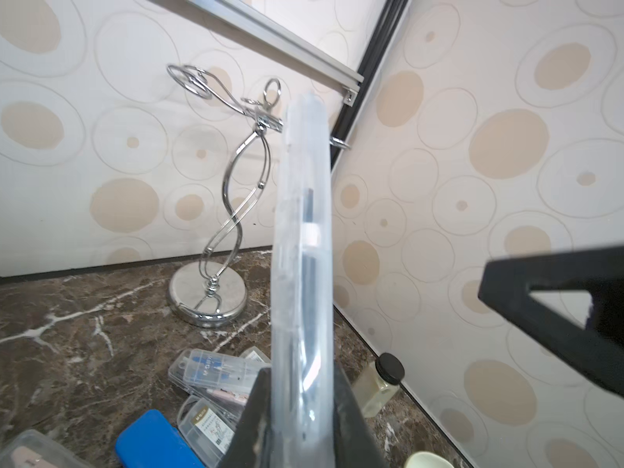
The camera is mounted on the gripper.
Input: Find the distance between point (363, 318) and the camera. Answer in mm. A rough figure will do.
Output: 658
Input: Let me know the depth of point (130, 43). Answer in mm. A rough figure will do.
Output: 333
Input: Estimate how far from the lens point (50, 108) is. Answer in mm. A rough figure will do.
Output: 319
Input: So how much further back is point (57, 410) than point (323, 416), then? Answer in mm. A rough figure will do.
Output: 204
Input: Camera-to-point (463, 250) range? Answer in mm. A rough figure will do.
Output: 504
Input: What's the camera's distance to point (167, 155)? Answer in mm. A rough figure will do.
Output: 444
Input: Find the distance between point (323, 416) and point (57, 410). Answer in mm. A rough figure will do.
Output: 377
